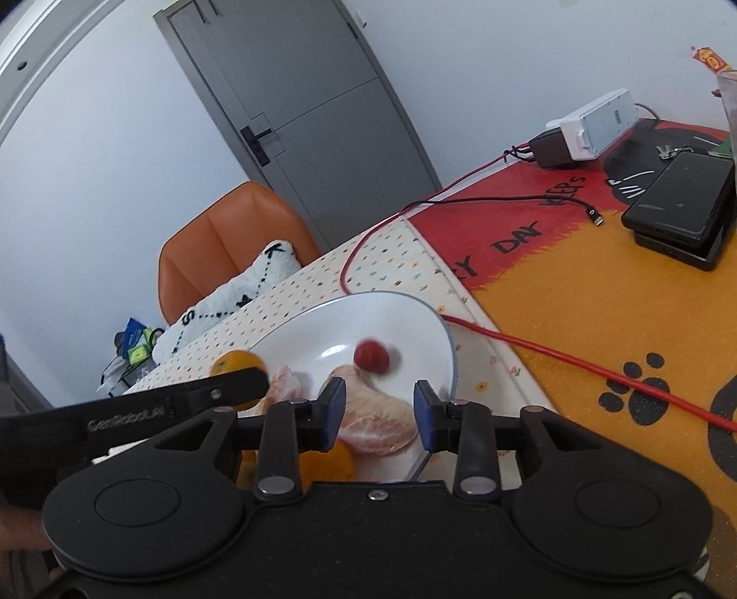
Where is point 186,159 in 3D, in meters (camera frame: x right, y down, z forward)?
(-1.024, -0.773, 1.510)

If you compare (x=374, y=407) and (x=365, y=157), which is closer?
(x=374, y=407)

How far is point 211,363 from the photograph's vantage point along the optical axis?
409 millimetres

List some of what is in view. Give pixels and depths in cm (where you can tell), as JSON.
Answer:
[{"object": "red cable", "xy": [577, 362]}, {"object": "small red fruit", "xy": [371, 356], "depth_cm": 22.4}]

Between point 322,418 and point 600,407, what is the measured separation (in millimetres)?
138

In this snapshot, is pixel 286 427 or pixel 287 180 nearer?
pixel 286 427

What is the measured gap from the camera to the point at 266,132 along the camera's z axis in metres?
1.55

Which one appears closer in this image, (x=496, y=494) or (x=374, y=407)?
(x=496, y=494)

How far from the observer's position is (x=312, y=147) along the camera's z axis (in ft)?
5.38

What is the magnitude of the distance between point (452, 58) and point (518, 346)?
110.3cm

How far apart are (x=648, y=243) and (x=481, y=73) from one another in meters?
0.90

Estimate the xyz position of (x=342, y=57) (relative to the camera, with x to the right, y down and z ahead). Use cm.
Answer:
(-18.9, -128.4, 144.8)

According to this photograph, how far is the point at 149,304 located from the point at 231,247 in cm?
135.3

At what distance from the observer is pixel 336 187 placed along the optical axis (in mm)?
1767

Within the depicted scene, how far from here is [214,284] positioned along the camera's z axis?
895 mm

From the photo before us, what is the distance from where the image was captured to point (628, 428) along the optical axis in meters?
0.13

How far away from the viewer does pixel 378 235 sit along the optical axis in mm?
462

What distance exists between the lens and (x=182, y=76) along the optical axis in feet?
4.24
